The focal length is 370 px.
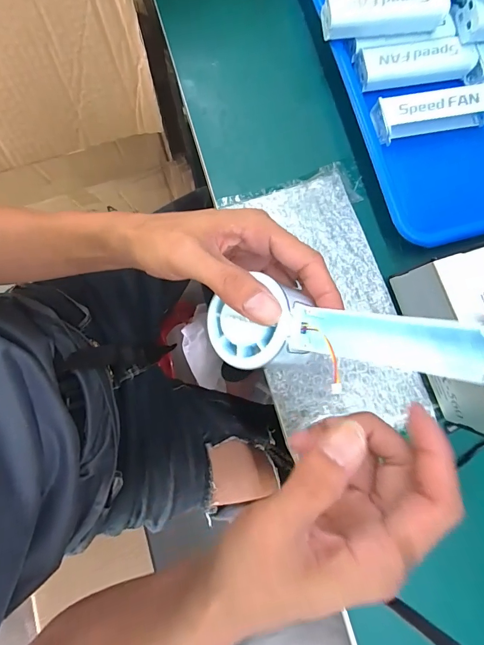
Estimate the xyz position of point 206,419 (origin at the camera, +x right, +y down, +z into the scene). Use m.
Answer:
(-0.053, 0.130, 0.554)

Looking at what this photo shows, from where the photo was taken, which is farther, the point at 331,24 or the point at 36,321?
the point at 36,321

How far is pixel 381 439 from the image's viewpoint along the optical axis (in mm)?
225

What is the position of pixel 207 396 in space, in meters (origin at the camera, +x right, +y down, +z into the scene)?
(-0.055, 0.104, 0.586)

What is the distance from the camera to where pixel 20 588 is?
0.37 m

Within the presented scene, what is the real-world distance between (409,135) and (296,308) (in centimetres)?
23.4

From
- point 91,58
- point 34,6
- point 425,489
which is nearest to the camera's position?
point 425,489

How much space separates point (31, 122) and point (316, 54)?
29.5 centimetres

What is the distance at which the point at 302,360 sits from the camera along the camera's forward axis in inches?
12.43

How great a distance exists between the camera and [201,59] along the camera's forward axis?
13.12 inches

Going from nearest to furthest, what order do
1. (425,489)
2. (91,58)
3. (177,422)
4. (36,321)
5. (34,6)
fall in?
(425,489) < (34,6) < (91,58) < (36,321) < (177,422)

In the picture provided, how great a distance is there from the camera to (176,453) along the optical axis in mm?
511

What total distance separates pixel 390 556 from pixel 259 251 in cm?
17.2

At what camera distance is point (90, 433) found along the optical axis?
0.43 m

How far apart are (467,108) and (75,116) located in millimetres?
365

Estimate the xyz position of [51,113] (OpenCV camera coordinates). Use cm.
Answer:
(-18.6, -20.6, 32.3)

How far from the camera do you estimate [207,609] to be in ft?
0.72

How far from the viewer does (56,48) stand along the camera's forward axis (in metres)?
0.28

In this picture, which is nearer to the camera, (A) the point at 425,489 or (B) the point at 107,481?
(A) the point at 425,489

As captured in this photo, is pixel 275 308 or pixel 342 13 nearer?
pixel 275 308

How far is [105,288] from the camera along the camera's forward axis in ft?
1.78

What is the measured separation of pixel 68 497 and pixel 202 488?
17.0 cm

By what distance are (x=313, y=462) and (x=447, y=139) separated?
0.34 meters
